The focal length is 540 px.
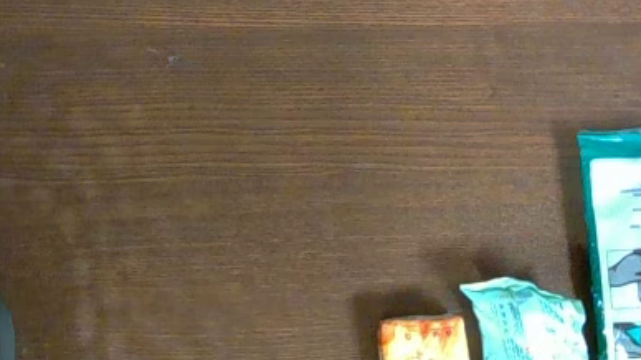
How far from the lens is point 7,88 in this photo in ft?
1.205

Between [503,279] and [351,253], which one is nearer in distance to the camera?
[503,279]

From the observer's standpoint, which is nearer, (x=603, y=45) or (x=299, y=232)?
(x=299, y=232)

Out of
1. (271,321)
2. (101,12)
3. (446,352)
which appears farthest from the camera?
(101,12)

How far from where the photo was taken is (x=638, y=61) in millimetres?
387

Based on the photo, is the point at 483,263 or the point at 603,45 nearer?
the point at 483,263

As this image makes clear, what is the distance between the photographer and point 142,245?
357 mm

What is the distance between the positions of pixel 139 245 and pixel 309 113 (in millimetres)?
145

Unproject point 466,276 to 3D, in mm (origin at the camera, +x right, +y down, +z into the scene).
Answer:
(100, 66, 362)

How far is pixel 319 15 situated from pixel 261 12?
0.040 meters

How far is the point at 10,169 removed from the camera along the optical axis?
360 millimetres

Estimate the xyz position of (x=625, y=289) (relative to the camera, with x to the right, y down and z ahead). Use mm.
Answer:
(202, 73, 345)

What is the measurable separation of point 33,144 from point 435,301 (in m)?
0.290

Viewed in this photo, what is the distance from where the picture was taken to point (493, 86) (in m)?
0.380

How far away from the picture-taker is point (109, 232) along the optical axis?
35.7 cm

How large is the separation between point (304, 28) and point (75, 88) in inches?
6.36

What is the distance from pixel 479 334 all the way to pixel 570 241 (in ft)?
0.299

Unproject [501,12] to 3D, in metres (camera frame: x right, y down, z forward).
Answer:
(0.130, -0.120, 0.388)

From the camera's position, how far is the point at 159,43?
1.232 feet

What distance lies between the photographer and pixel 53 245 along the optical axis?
35.4cm

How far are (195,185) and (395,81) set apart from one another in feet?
0.508

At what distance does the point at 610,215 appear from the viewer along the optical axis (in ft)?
1.158

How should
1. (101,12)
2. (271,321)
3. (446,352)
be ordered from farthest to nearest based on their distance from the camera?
(101,12)
(271,321)
(446,352)
